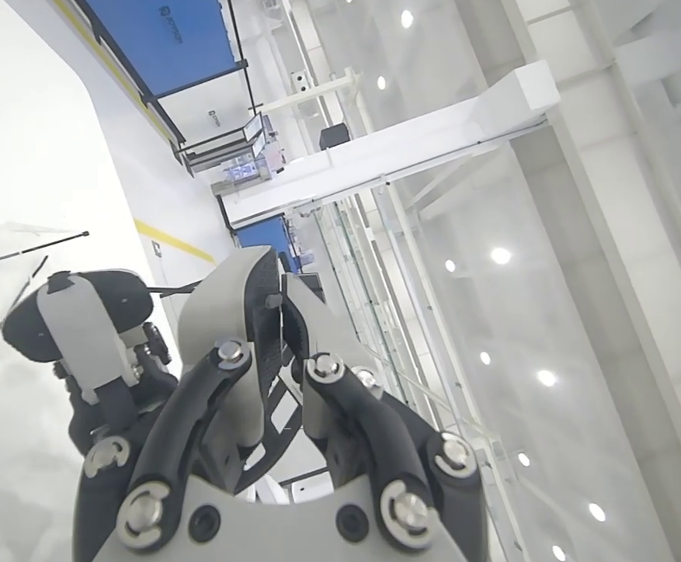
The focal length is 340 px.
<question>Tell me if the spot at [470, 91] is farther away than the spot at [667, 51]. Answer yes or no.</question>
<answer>yes</answer>
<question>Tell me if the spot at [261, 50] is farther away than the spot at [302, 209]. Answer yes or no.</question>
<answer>yes</answer>
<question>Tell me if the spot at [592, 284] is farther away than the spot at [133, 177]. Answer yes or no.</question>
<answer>yes</answer>
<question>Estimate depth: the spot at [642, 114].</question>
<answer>approx. 9.7 feet</answer>
